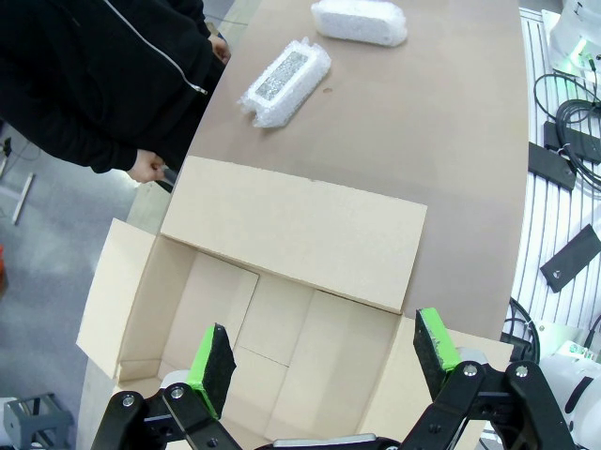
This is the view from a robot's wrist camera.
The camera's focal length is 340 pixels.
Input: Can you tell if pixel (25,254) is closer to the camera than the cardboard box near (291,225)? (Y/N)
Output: N
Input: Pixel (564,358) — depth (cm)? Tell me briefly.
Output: Roughly 41.5 centimetres.
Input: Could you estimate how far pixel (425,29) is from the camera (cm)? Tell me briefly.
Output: It's 55.0 centimetres away.
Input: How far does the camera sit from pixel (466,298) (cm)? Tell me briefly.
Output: It's roughly 42.9 centimetres from the lens.
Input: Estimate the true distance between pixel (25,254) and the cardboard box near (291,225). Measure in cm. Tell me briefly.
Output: My estimate is 279.5 centimetres.
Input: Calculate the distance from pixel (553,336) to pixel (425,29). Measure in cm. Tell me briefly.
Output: Looks like 62.8 centimetres.
